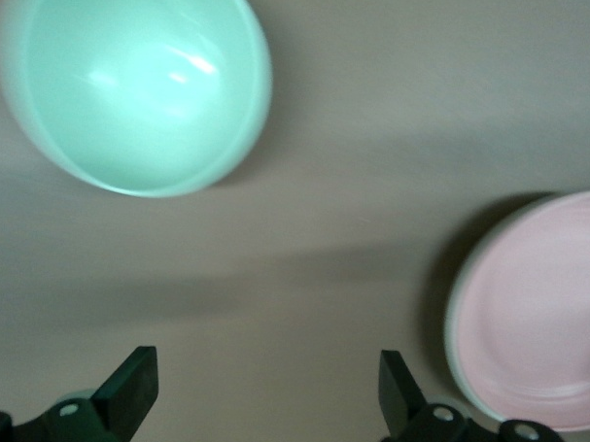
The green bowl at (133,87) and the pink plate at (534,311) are 13.2 in apart.
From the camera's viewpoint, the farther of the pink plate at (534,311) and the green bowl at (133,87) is the pink plate.
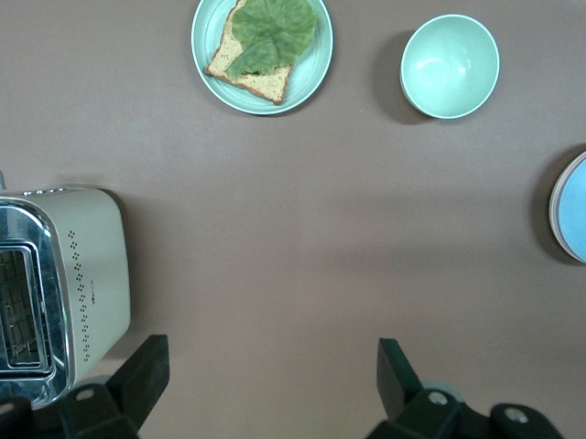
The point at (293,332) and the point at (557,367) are 18.1 in apart.
